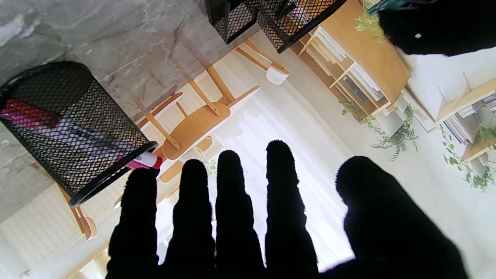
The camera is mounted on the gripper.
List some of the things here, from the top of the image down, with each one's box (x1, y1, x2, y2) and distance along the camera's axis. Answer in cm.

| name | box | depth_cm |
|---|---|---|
| black mesh pen holder | [206, 0, 257, 44] | 24.5 |
| black mesh desk organizer | [206, 0, 346, 53] | 24.6 |
| black mesh pen holder | [245, 0, 346, 53] | 24.6 |
| wooden bookshelf | [290, 0, 411, 115] | 55.5 |
| black mesh pen holder | [0, 62, 157, 207] | 17.2 |
| green potted plant | [339, 100, 418, 161] | 51.8 |

